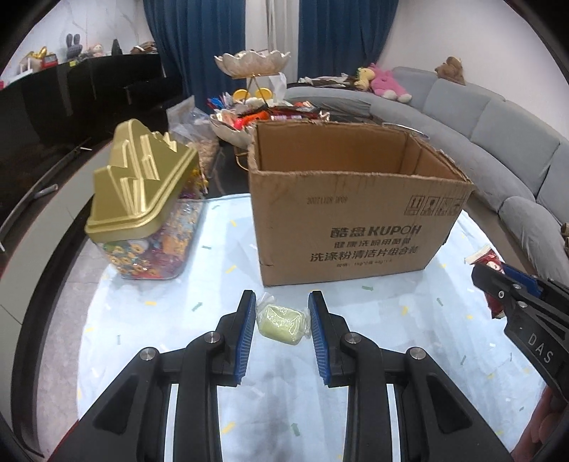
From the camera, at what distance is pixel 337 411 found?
0.500ft

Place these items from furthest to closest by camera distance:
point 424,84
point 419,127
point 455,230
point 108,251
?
1. point 424,84
2. point 419,127
3. point 455,230
4. point 108,251

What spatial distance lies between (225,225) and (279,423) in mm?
279

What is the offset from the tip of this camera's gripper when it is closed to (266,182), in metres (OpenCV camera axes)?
(-0.011, -0.077, 0.021)

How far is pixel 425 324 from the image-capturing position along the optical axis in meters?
0.207

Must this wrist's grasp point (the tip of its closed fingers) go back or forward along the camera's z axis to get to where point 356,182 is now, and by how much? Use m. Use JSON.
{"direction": "forward", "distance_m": 0.024}

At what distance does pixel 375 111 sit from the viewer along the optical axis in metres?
1.425

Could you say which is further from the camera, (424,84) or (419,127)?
(424,84)

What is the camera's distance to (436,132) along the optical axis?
0.868 m

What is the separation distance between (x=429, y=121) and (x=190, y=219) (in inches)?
64.38

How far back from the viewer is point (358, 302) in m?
0.237

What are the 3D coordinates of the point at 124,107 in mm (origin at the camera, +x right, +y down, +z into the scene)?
(-1062, -901, 976)

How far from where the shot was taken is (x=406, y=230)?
7.78 inches

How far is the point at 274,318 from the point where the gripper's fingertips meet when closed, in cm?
2.0

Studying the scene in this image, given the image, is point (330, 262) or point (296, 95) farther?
point (296, 95)

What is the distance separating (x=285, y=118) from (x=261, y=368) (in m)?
0.433

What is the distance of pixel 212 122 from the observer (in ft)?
1.286

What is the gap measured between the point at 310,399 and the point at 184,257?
0.752 feet

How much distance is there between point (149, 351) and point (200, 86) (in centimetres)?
261.9

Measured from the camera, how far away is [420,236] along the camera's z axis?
0.678ft

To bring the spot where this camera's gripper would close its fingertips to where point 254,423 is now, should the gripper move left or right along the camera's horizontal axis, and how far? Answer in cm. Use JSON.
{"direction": "left", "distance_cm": 2.4}

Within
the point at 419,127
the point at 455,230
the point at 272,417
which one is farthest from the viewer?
the point at 419,127

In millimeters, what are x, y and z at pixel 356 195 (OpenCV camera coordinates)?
(59, -36, 164)

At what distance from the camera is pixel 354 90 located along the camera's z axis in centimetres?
168.2

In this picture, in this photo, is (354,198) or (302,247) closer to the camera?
(354,198)

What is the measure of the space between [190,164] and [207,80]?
232.0 cm

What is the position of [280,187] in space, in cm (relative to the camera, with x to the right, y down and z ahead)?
(-0.1, -3.9, 15.5)
